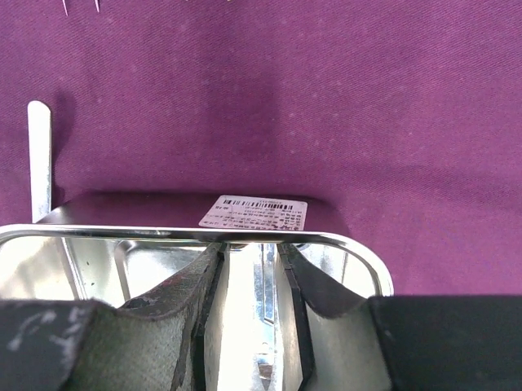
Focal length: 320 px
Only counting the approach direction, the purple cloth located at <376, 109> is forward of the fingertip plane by 3 cm.
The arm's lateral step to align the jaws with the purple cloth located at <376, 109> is 5 cm right.
